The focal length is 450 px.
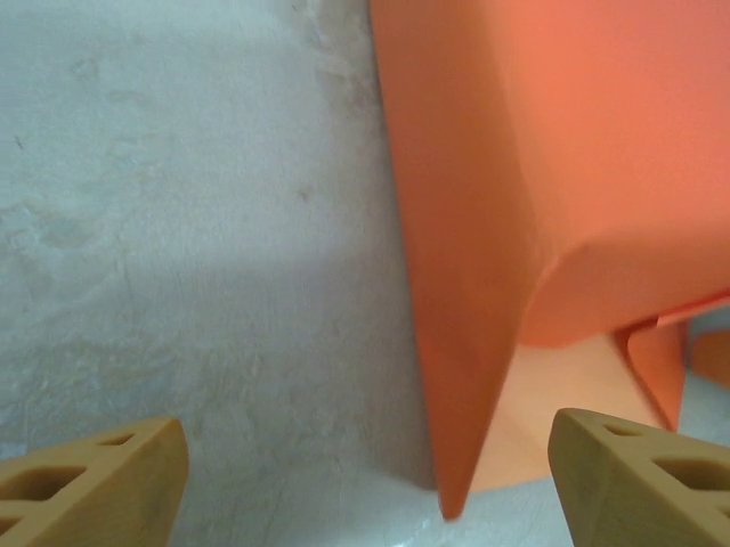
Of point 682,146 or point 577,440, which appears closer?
point 577,440

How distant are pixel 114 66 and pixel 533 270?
14.7 cm

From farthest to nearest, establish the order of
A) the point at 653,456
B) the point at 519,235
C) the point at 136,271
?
the point at 136,271 > the point at 519,235 > the point at 653,456

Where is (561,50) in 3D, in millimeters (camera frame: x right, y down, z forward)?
(52, -56, 113)

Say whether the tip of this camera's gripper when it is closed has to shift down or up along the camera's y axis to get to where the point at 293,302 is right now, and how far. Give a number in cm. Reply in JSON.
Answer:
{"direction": "up", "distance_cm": 2.4}

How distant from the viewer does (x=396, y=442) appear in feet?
0.471

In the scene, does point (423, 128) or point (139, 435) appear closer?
point (139, 435)

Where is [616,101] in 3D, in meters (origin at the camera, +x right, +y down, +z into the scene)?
(0.065, -0.043, 0.111)

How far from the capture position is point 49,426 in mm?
115

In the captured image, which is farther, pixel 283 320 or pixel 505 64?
pixel 283 320

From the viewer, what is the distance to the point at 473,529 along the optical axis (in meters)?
0.144

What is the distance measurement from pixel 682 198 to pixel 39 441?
0.172m

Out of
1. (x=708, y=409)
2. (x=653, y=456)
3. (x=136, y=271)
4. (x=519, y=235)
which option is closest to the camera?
(x=653, y=456)

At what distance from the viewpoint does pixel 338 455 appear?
5.39 inches

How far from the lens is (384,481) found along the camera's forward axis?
0.139 metres

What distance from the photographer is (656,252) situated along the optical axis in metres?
0.108

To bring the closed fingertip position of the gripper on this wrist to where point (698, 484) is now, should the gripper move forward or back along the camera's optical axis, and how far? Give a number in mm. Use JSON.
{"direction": "back", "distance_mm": 22}

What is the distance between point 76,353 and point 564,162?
0.136m

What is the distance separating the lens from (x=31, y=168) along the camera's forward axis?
0.131m

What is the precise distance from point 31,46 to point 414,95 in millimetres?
124

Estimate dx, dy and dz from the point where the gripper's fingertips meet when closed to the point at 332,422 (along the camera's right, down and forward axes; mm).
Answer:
(-10, 13, 45)

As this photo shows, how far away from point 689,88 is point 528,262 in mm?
73

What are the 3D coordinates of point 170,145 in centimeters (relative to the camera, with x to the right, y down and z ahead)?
(-6.3, -4.2, 14.6)

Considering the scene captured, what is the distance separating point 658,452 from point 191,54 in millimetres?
175

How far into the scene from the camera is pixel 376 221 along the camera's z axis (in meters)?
0.163

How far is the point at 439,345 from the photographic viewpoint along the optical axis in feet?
0.436

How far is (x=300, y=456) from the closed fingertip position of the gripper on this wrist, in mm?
49
